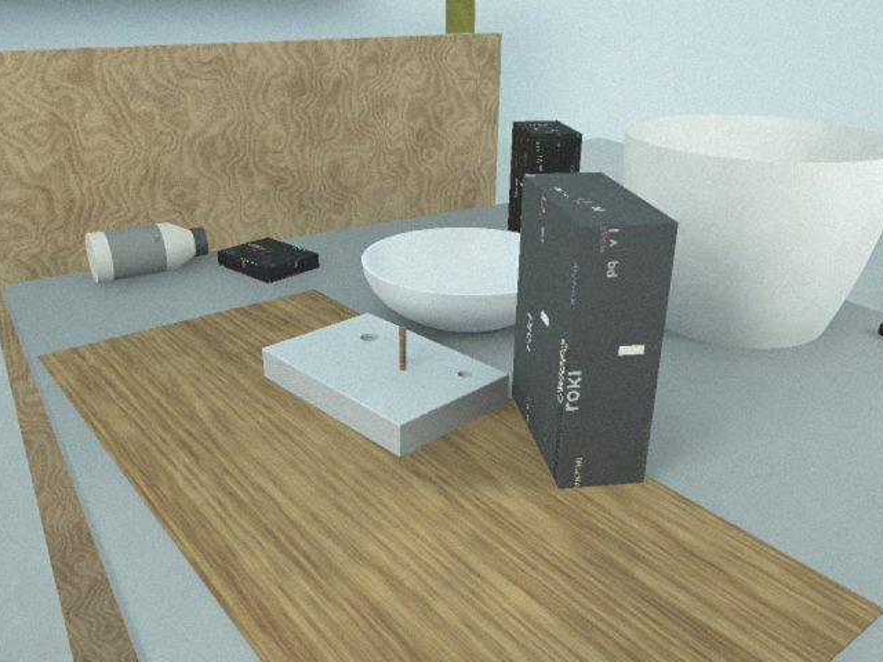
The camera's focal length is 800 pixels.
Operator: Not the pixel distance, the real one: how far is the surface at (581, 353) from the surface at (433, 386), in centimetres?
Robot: 13.4 centimeters
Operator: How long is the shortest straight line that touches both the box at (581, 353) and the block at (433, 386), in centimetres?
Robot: 0.6 centimeters
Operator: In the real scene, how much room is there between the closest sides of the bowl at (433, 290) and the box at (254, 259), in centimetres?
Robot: 10.8 centimeters
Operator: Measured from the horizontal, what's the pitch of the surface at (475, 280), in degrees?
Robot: 31°
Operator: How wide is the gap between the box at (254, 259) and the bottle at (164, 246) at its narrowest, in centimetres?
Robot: 0.9 centimeters
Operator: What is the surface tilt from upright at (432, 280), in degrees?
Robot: 57°
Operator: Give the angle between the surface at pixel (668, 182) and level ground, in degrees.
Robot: 85°
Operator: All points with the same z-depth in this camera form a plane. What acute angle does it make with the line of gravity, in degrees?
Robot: 24°
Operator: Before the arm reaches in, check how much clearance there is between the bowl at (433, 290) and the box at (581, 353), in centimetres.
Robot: 6.6 centimeters
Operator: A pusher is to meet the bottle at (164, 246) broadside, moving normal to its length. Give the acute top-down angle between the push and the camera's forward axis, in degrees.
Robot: 32°
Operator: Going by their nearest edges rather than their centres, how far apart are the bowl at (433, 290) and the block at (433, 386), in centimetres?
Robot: 1.6 centimeters
